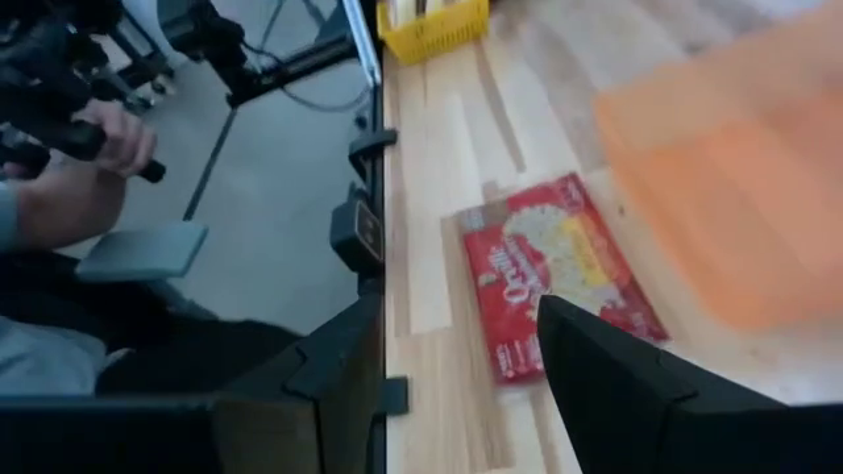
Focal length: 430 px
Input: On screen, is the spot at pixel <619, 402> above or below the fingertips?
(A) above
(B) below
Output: (B) below
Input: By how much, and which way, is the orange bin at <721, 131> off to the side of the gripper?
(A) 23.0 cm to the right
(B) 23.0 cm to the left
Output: (A) 23.0 cm to the right
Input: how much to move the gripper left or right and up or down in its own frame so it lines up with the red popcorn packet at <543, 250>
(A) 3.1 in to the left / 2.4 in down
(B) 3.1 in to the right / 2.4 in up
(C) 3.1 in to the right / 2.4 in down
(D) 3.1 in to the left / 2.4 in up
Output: (C) 3.1 in to the right / 2.4 in down
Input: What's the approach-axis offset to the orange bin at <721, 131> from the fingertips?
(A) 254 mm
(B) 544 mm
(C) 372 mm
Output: (A) 254 mm
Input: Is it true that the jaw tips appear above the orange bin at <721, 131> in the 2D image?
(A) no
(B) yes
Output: (A) no
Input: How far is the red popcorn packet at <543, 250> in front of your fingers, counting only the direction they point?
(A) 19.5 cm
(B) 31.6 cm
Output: (A) 19.5 cm
